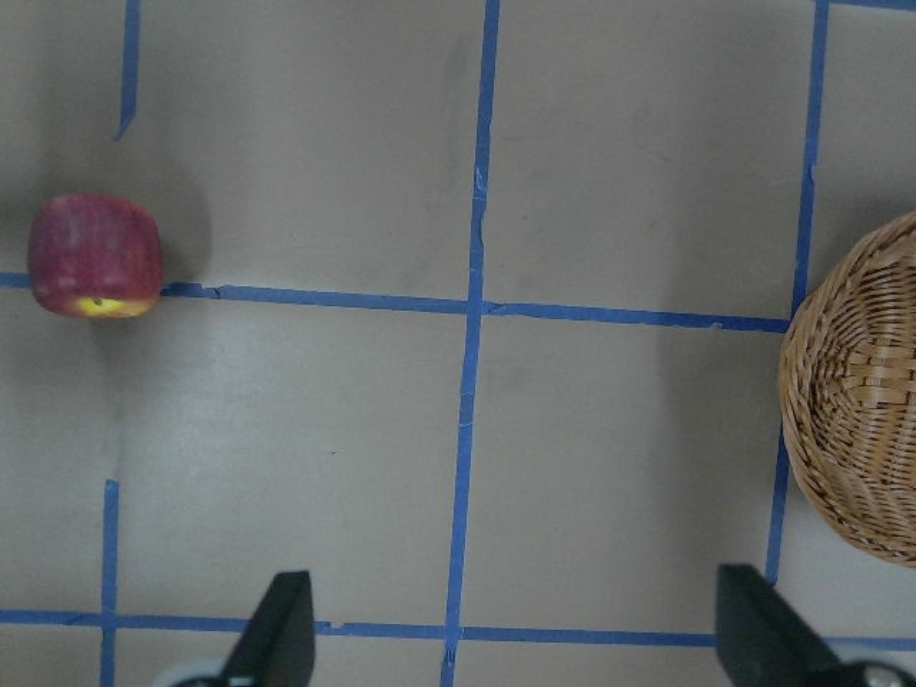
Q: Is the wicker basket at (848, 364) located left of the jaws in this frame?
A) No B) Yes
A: A) No
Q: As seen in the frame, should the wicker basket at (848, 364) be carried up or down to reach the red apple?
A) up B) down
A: A) up
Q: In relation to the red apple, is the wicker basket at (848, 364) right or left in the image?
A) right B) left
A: A) right
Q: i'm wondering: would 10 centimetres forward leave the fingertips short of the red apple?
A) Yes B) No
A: A) Yes
